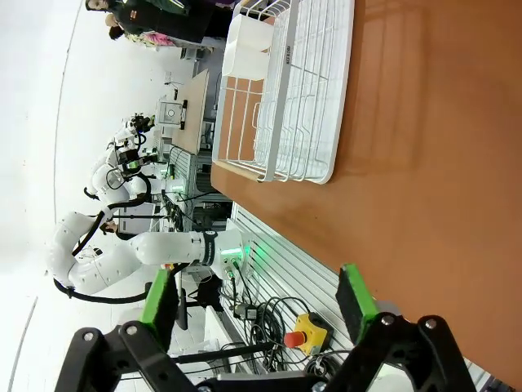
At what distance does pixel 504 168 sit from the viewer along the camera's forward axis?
253 millimetres

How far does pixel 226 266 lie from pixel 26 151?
498.7 cm

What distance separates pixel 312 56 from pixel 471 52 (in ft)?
1.253

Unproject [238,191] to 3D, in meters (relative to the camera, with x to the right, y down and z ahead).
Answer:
(-0.073, -0.034, 0.932)

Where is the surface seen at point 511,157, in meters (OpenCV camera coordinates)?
(0.283, -0.052, 0.244)

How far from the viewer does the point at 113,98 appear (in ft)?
14.735

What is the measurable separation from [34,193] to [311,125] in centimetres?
532.1

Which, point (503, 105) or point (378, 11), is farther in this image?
point (378, 11)

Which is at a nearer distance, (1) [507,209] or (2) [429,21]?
(1) [507,209]

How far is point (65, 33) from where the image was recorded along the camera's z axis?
379.8cm

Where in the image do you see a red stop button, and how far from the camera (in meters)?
(299, 336), 0.627 meters

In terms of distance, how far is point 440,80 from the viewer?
0.330m

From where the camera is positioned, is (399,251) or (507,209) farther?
(399,251)

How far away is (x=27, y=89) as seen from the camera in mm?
3700

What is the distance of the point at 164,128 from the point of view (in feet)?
9.275

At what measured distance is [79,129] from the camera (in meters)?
4.311

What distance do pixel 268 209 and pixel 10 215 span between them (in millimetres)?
5439

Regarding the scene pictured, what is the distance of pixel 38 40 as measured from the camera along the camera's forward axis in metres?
3.567
